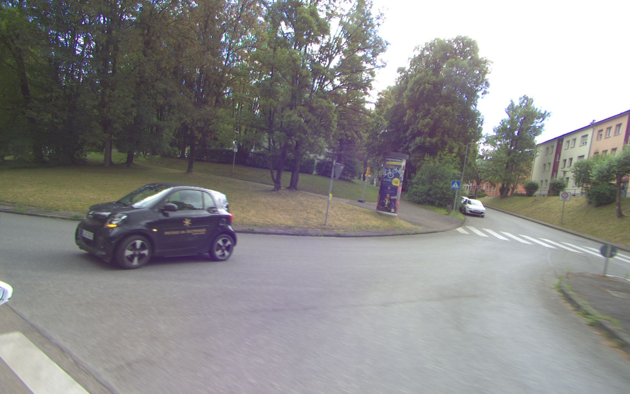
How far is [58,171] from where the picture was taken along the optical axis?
70.7ft

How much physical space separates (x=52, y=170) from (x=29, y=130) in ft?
11.0

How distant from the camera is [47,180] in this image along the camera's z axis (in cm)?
1683

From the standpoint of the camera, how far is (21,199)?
12.2 meters

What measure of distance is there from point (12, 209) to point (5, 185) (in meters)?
5.18

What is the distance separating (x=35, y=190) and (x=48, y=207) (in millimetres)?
3027

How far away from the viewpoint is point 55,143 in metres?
23.0

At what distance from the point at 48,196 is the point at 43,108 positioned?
1043cm

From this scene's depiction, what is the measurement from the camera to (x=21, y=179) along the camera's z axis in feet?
54.6

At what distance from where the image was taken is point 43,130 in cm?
2272

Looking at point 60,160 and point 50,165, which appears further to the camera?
point 50,165

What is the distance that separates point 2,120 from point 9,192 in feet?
36.9

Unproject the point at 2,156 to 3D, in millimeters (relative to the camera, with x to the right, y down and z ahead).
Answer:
(-19628, -2978, 20221)

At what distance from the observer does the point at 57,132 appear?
23009 millimetres

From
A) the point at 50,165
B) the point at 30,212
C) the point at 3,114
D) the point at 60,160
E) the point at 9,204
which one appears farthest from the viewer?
the point at 50,165

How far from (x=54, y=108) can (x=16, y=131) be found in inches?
172

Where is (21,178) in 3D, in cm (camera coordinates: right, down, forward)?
(-1552, -140, 1705)

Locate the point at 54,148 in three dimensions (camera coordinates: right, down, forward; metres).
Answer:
(-18.53, -3.89, 22.95)

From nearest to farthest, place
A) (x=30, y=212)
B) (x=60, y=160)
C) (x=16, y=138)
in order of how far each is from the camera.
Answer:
(x=30, y=212) → (x=16, y=138) → (x=60, y=160)

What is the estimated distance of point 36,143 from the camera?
2528 centimetres

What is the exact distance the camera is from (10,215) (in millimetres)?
10299

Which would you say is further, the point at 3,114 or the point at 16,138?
the point at 16,138

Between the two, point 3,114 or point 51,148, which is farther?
point 51,148
